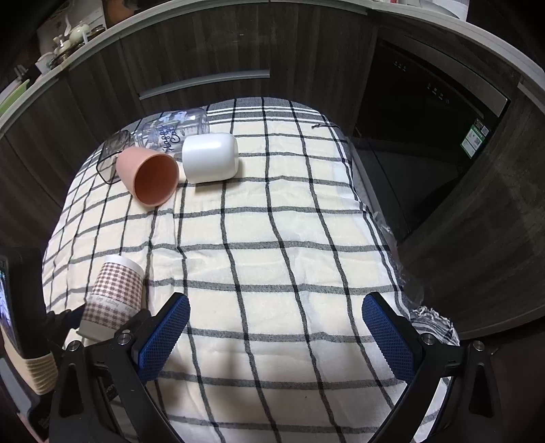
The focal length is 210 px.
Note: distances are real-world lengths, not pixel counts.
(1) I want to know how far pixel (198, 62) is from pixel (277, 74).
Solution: approximately 325 millimetres
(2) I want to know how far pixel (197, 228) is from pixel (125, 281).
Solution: approximately 111 millimetres
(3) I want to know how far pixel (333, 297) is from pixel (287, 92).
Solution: approximately 865 millimetres
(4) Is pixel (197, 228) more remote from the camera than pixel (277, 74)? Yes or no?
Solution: no
